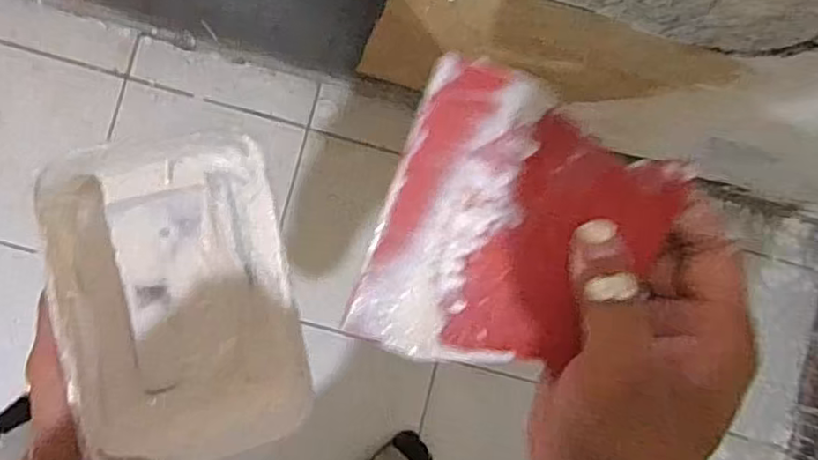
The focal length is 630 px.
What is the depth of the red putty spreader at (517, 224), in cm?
26.8
